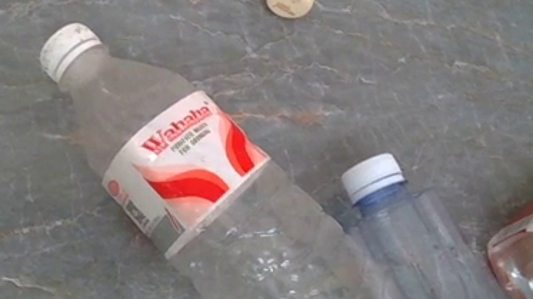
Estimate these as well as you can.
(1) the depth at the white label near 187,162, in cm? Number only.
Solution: 24.7
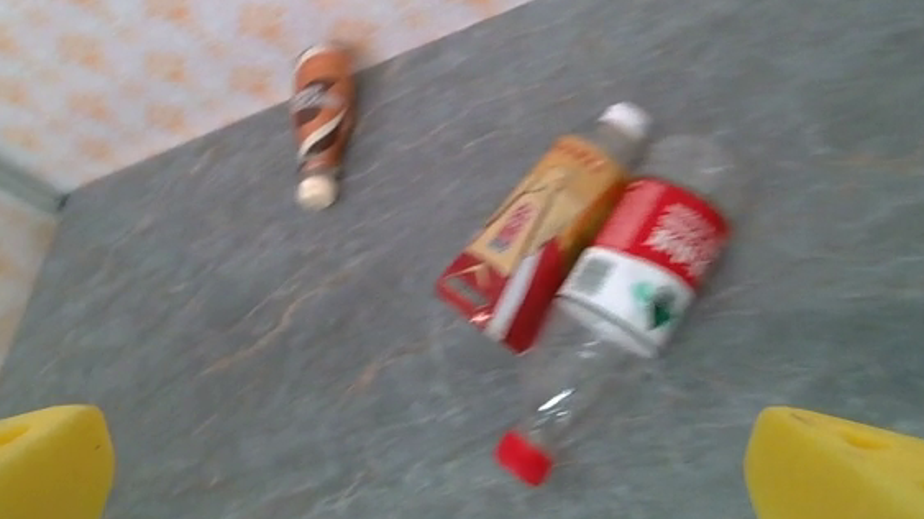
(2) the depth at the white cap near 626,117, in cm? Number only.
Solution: 43.6
